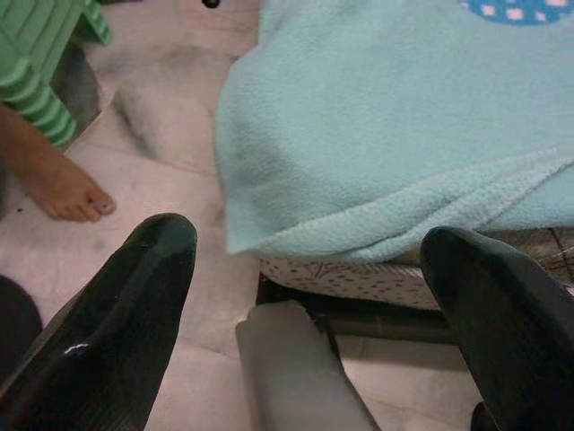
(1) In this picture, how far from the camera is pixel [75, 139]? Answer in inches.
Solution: 28.8 in
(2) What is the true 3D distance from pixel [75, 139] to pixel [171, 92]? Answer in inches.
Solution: 8.6 in
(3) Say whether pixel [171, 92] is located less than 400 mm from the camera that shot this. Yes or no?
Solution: No
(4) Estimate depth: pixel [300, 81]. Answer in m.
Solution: 0.244 m
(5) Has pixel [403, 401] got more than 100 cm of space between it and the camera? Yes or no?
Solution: No
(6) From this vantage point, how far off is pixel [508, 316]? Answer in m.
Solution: 0.067 m
